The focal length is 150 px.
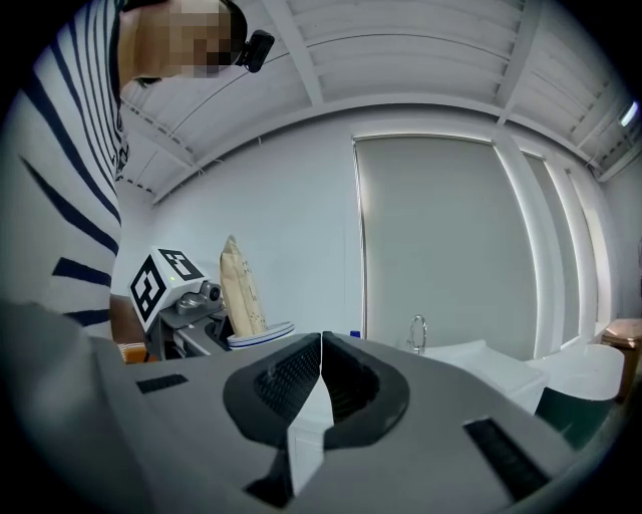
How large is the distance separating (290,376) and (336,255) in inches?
33.04

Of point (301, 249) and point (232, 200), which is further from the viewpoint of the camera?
point (232, 200)

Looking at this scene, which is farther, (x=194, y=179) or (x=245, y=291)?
(x=194, y=179)

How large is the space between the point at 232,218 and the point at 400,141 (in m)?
1.71

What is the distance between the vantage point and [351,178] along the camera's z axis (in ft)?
3.24

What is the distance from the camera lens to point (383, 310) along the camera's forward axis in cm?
90.0

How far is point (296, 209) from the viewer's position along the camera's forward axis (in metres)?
1.05

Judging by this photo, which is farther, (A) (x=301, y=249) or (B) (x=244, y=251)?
(B) (x=244, y=251)

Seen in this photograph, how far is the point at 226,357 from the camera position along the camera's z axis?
0.06m

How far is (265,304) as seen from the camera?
0.97 meters

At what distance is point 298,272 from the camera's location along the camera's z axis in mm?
946

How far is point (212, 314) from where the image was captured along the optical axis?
6.32 inches

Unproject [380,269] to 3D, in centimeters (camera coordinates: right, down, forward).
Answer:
(38.8, 9.0, 95.7)

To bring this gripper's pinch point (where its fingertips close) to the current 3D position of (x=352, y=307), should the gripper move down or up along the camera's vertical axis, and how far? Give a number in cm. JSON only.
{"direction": "down", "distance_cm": 23.6}

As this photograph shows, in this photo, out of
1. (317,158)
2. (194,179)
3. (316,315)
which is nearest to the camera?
(316,315)

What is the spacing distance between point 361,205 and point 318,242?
455 millimetres

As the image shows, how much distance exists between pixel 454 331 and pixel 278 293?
120.4 centimetres

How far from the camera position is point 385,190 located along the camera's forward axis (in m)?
1.06

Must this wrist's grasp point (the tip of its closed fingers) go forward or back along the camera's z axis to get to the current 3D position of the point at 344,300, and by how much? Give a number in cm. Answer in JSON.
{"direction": "forward", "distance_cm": 72.5}

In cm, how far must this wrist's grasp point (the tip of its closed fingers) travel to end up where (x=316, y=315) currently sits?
80.9

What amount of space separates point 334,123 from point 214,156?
1.47 m

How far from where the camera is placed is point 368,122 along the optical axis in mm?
1058

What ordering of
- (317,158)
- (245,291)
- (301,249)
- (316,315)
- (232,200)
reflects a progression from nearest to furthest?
(245,291) → (316,315) → (301,249) → (317,158) → (232,200)

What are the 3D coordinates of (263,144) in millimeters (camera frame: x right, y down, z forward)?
(-640, -1228, 1384)

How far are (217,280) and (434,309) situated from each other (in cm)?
148.4

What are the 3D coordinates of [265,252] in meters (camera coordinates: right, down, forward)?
(-0.406, -0.025, 1.054)

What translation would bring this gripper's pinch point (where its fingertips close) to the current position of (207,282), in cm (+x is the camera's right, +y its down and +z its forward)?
(-13.9, -1.9, 5.8)
